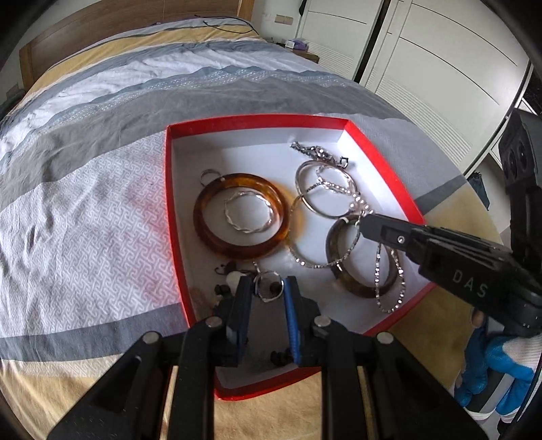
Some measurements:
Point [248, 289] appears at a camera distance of 0.10 meters.
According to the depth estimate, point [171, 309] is 0.12 meters from the camera.
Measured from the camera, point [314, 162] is 0.21 meters away.
